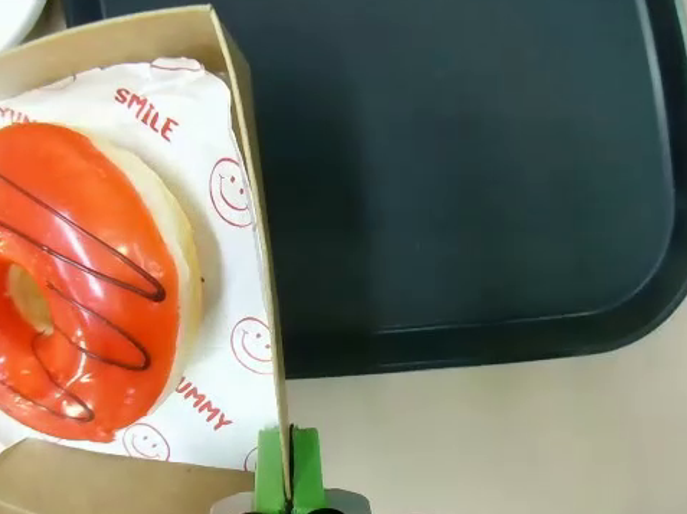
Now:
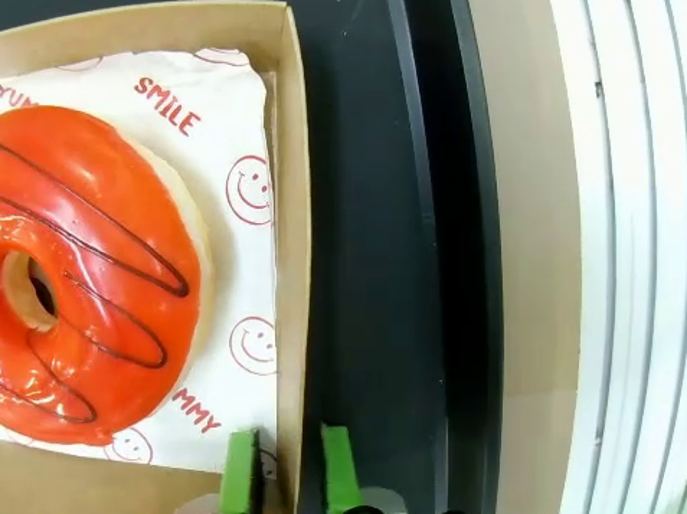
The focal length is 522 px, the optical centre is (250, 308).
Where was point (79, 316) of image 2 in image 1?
moved
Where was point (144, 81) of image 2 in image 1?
moved
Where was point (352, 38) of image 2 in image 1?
out of view
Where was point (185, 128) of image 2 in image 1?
moved
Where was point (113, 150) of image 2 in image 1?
moved
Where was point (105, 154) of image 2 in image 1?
moved
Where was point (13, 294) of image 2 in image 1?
moved
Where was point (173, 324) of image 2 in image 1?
moved
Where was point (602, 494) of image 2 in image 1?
out of view
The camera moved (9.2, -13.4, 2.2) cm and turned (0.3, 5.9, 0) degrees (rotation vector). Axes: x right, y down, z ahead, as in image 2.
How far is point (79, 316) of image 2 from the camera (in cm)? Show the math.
In image 1: it moved, so can't triangulate
Depth ≈ 11.4 cm
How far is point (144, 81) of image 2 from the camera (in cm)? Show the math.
In image 1: it moved, so can't triangulate
Depth ≈ 11.6 cm
